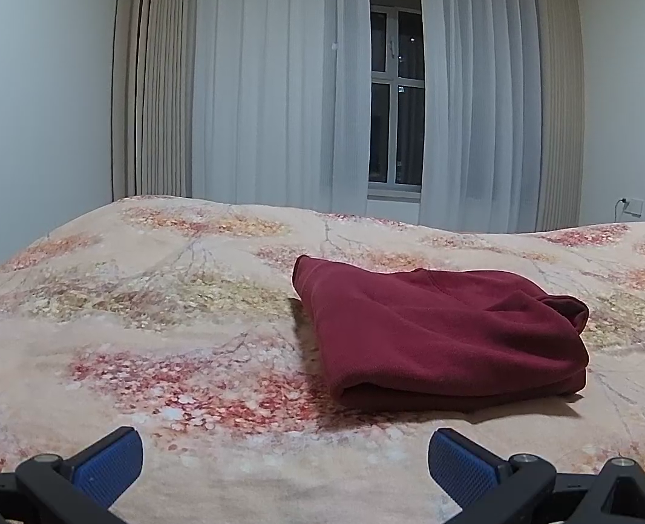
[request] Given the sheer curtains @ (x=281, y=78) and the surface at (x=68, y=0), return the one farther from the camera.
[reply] The sheer curtains @ (x=281, y=78).
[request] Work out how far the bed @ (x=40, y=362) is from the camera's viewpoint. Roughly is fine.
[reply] Approximately 27 cm.
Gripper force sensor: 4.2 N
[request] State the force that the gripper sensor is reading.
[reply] The gripper force sensor reads 4.2 N.
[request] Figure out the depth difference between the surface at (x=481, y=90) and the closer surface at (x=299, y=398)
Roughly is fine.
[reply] Approximately 243 cm.
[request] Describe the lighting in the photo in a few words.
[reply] Indoor lighting, fairly even, soft shadows
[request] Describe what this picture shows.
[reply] A folded maroon garment lies on a bed with a floral cover, with two blue-padded gripper fingers in the foreground and a curtained window behind.
